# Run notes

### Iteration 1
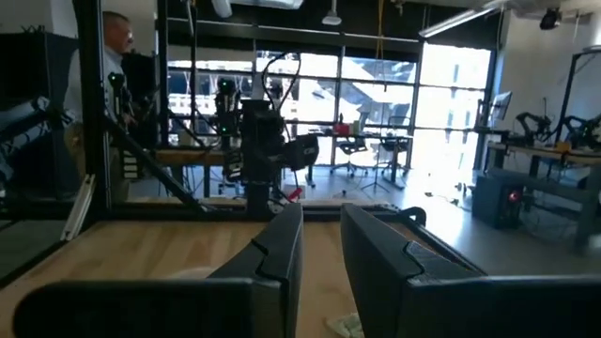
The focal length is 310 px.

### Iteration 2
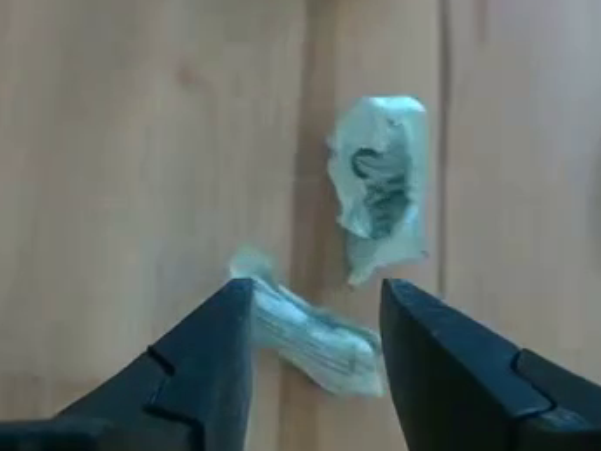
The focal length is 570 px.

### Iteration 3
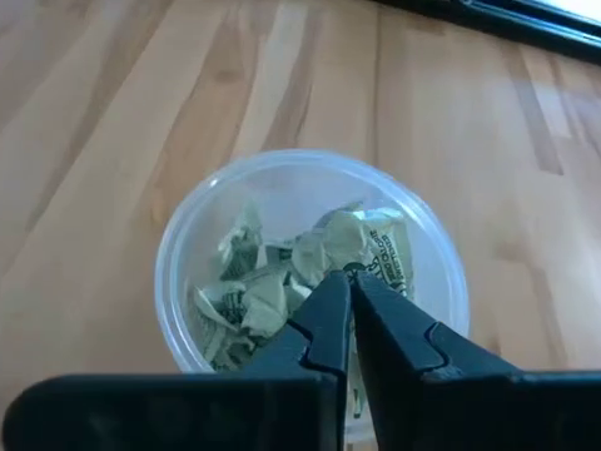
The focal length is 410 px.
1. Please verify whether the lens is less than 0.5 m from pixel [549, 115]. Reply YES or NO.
YES.
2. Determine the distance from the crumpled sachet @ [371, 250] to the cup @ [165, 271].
approx 0.07 m
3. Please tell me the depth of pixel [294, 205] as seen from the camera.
About 0.17 m from the camera.
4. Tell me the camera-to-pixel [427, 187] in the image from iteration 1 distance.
Roughly 4.52 m from the viewpoint.
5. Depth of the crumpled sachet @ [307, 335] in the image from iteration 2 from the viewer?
The crumpled sachet @ [307, 335] in the image from iteration 2 sits about 0.15 m away.
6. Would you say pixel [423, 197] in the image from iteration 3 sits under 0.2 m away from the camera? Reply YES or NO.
NO.
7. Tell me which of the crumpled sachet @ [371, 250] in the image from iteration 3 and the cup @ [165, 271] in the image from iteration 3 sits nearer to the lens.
It looks like the cup is nearer.
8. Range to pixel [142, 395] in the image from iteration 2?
0.06 m, roughly.
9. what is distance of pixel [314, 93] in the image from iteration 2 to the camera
Around 0.17 m.
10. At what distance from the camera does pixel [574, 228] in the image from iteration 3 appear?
0.29 m or so.
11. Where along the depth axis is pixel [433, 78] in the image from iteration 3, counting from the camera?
0.37 m from the camera.
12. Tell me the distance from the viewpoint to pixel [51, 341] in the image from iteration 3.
Approximately 0.19 m.
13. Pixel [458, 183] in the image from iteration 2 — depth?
Maybe 0.17 m.
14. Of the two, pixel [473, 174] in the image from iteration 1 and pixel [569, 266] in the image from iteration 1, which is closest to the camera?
Pixel [569, 266] in the image from iteration 1, by the look of it.
